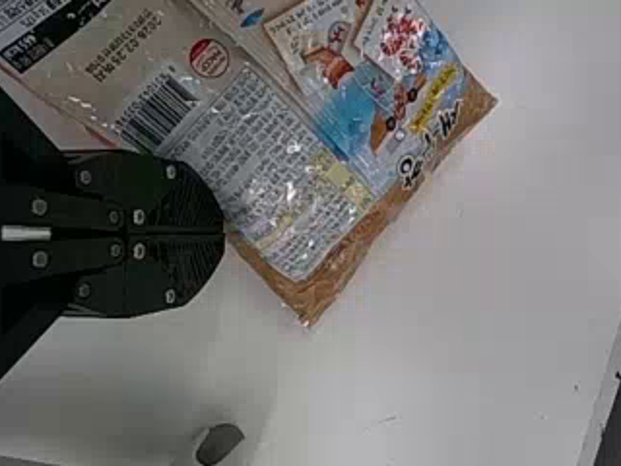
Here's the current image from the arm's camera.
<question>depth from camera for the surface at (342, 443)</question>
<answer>10.6 inches</answer>
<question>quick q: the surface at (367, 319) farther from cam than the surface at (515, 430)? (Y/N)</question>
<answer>N</answer>
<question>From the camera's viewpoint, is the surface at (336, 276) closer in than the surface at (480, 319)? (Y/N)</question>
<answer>Y</answer>
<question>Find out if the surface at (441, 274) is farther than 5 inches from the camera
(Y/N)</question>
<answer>Y</answer>
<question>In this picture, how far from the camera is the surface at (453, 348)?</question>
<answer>11.5 inches</answer>
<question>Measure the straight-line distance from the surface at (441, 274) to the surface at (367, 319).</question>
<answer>2.4 inches</answer>
